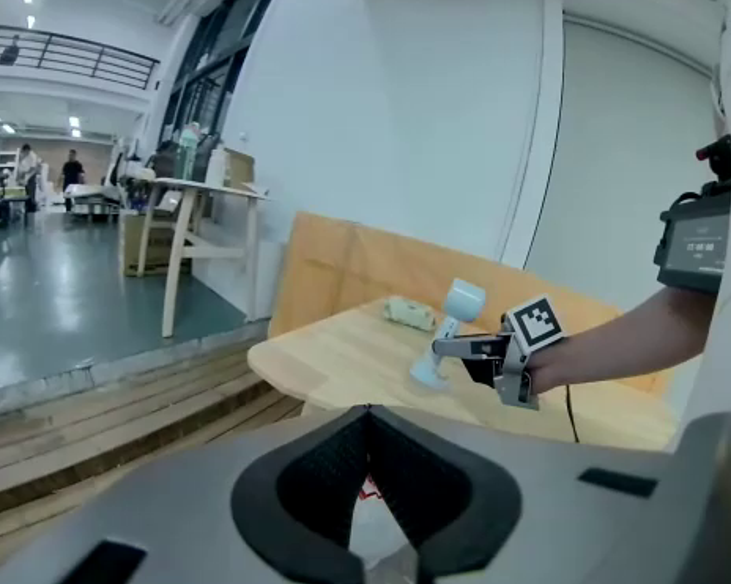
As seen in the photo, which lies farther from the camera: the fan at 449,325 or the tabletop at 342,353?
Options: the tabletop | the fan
the tabletop
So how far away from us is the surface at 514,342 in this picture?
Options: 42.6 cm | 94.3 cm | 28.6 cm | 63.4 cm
28.6 cm
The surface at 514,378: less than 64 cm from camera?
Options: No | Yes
Yes
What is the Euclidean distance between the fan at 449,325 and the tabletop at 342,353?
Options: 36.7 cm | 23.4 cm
23.4 cm
